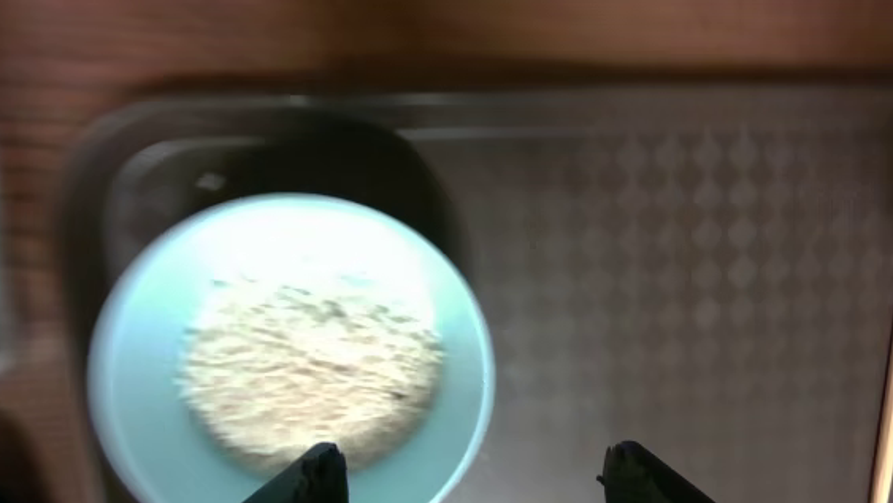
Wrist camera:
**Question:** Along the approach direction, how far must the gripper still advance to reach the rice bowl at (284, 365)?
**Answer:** 3.6 in

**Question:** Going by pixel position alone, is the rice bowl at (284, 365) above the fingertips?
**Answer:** yes

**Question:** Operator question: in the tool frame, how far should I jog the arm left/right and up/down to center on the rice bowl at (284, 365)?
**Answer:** 2.8 in to the left and 1.6 in down

